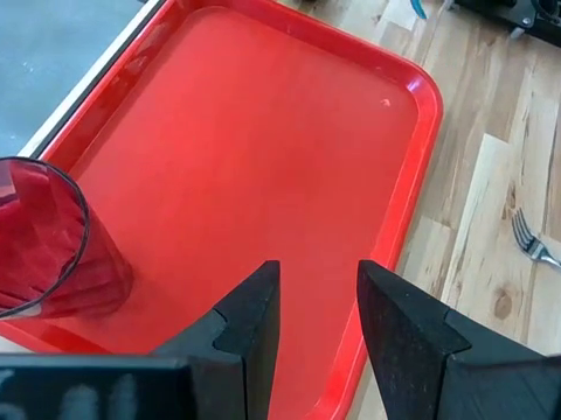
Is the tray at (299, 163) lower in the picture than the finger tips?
No.
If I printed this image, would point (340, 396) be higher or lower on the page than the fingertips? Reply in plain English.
In the image, point (340, 396) appears lower than the fingertips.
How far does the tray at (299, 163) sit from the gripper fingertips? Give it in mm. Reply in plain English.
It measures 322 millimetres.
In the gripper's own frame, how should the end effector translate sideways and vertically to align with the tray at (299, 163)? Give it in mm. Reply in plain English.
It's 1 millimetre right and 37 millimetres down.
